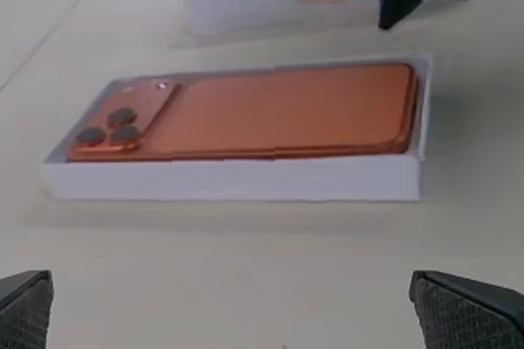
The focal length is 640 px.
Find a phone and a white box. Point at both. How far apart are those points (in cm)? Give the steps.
Phone: at (356, 108), depth ≈ 27.2 cm
White box: at (349, 177), depth ≈ 25.0 cm
Offset across the image ≈ 3.3 cm
Depth offset = 27.2 − 25.0 = 2.2 cm
Straight-line distance = √(offset across the image² + depth offset²) = √(3.3² + 2.2²) = 4.0 cm
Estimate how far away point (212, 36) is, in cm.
43.3
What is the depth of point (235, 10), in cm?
42.7
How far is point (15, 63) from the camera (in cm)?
49.4
